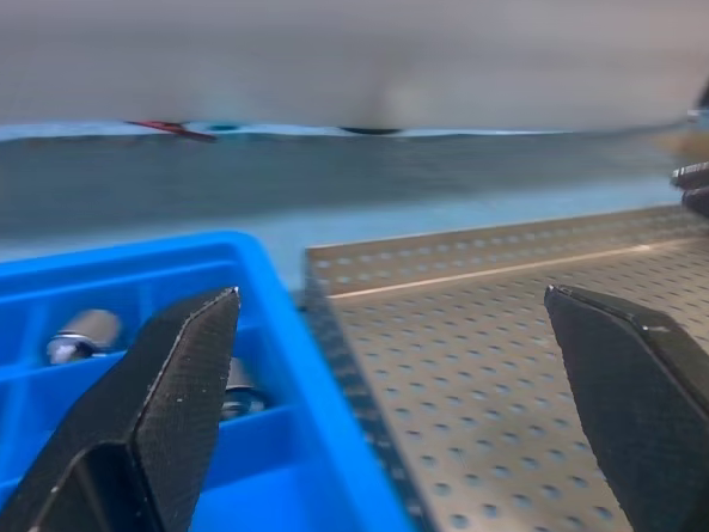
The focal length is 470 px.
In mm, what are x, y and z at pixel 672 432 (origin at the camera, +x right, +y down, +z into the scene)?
(44, 23, 66)

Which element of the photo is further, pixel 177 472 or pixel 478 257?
pixel 478 257

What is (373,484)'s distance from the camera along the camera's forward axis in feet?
0.44

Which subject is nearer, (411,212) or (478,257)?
(478,257)

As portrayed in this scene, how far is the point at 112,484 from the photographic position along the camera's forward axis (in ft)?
0.19

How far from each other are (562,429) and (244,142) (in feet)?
1.69

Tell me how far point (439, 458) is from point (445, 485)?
0.01 m

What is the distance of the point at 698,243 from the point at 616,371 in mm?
420

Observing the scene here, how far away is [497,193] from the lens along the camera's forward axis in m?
0.50

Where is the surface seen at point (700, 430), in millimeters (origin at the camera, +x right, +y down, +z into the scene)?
(45, 21, 62)

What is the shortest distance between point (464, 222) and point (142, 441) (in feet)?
1.30

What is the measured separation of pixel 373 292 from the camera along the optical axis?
326 mm

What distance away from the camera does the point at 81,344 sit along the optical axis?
0.22 m

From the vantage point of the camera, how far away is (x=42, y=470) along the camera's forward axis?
0.06 meters

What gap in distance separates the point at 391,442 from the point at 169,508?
0.407 ft

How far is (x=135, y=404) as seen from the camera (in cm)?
6.2

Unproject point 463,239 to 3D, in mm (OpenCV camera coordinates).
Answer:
(77, -19, 337)

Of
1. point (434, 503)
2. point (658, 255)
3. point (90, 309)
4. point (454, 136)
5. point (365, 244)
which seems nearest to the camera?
point (434, 503)

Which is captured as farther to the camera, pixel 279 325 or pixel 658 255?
pixel 658 255

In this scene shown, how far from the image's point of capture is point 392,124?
66.6 cm

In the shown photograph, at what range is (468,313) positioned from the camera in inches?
12.16

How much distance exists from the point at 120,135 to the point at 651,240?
0.63 metres

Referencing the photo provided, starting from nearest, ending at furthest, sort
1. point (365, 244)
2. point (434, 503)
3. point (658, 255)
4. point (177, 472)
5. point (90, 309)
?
point (177, 472) < point (434, 503) < point (90, 309) < point (365, 244) < point (658, 255)
